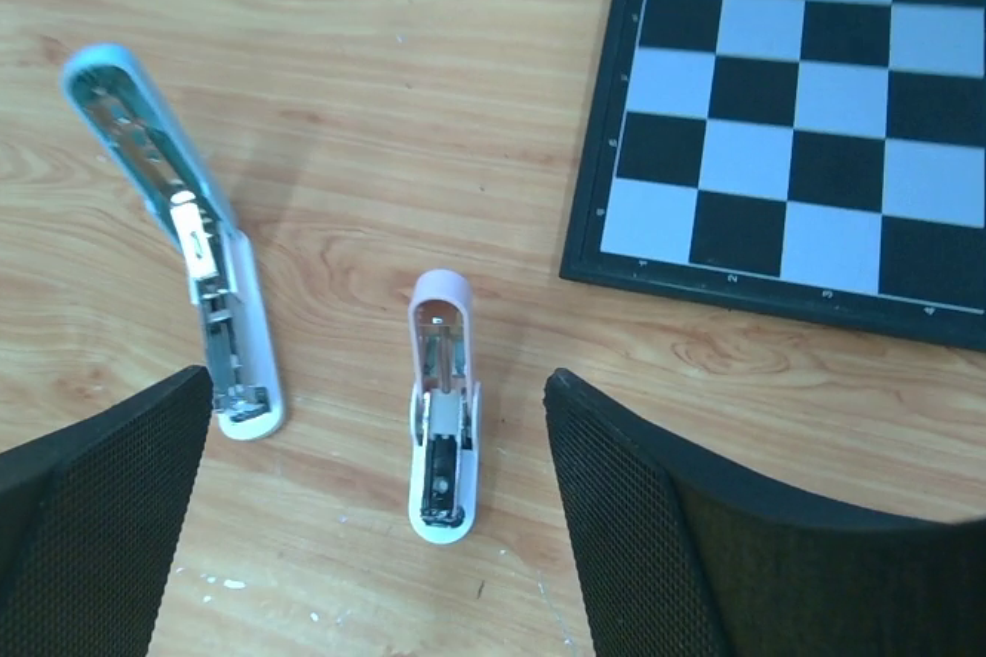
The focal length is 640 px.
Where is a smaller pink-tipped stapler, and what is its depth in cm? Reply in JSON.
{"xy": [442, 405], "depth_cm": 26.3}
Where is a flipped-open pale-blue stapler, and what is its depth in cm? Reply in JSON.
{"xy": [172, 227], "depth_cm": 29.3}
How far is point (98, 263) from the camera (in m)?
0.340
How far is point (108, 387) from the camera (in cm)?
31.5
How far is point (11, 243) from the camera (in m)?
0.354
